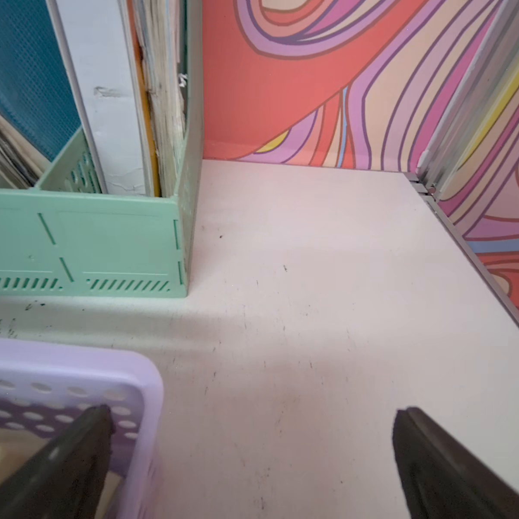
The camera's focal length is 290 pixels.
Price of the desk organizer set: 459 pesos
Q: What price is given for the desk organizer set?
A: 459 pesos
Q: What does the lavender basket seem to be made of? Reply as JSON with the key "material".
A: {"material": "plastic"}
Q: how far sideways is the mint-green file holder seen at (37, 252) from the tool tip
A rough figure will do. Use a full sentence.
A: The side offset from the fingertips to the mint-green file holder seen at (37, 252) works out to 6 in to the left.
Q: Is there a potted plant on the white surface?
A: No, there is no potted plant on it.
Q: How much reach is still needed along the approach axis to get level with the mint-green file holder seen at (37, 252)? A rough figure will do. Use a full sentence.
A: The along-axis distance from the fingertips to the mint-green file holder seen at (37, 252) works out to 5 in.
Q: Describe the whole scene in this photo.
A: A white, scuffed surface holds a mint-green organizer filled with upright folders and papers, with a lavender basket in front of it. Behind is a panel with a colorful, swirling pattern in red, pink, purple and cream. Two dark gripper fingers show at the bottom of the view.
